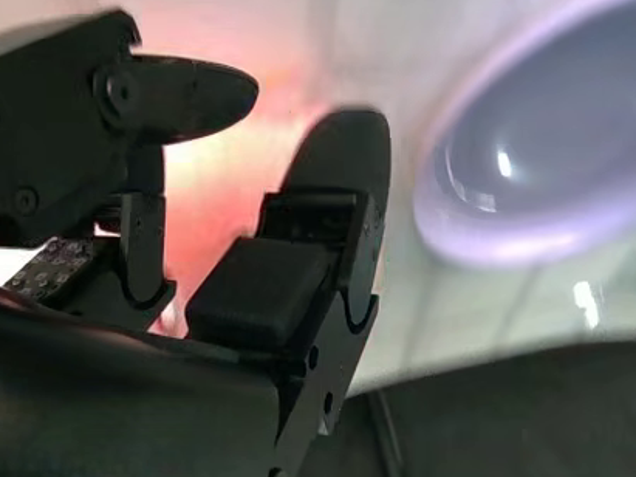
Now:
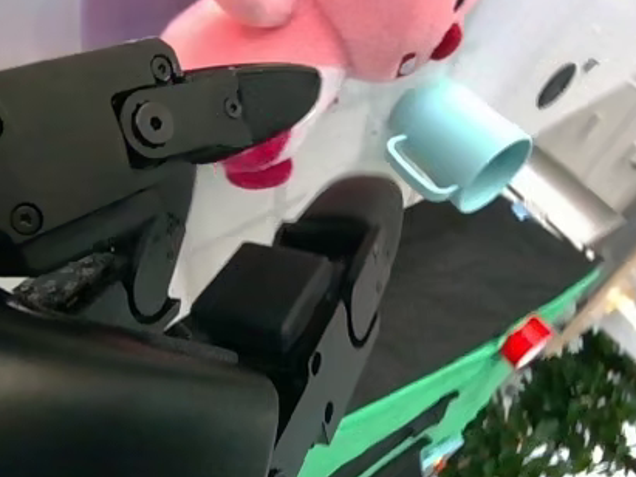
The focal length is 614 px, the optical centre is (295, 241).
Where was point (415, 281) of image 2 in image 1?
[613, 388]
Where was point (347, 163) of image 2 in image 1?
[596, 280]
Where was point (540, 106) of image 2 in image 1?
out of view
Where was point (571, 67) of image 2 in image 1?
out of view
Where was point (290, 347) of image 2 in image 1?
on the gripper
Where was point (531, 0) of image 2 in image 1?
out of view
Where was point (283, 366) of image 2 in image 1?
on the gripper
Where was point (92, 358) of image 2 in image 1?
on the gripper
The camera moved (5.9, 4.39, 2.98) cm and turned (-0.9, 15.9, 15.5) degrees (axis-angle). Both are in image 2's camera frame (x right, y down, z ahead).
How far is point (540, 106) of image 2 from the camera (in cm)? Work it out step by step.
Match in image 1: out of view, so can't triangulate
Depth: about 71.7 cm
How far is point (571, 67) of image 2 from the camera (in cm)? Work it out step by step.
Match in image 1: out of view, so can't triangulate
Depth: about 69.3 cm
